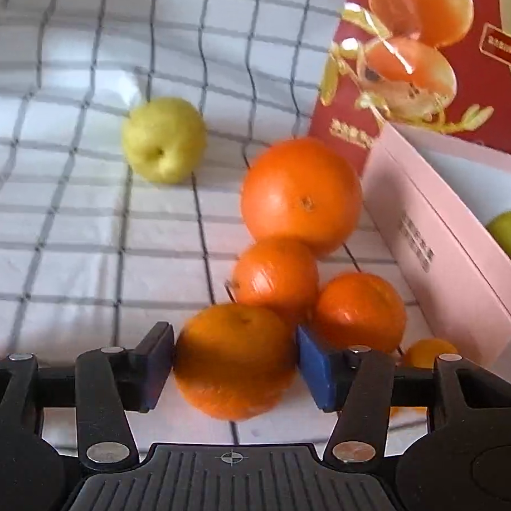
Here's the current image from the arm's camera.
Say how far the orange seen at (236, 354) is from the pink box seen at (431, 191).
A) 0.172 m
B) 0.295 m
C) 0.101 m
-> A
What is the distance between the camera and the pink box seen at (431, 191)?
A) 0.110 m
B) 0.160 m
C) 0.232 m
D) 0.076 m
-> C
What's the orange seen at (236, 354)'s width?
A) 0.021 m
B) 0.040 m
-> B
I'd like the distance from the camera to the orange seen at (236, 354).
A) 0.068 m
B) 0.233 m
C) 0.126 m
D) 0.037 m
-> C
